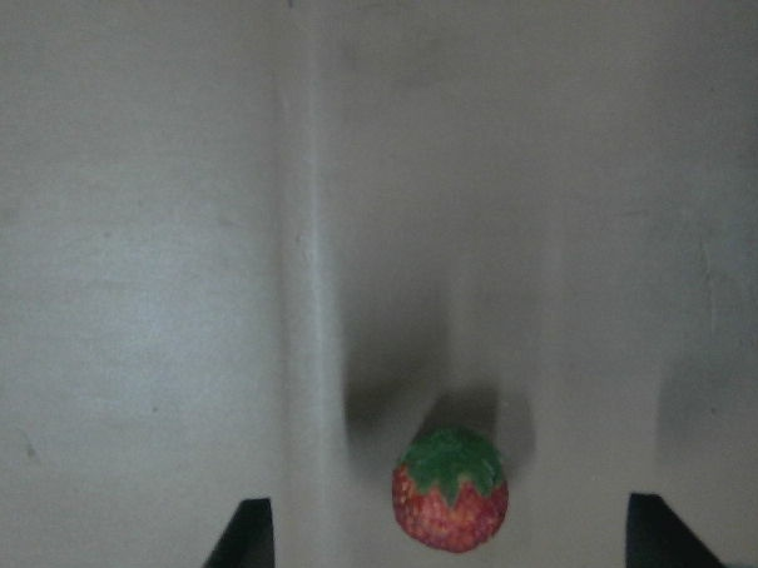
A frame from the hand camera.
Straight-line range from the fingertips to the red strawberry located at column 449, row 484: 1.5 cm.
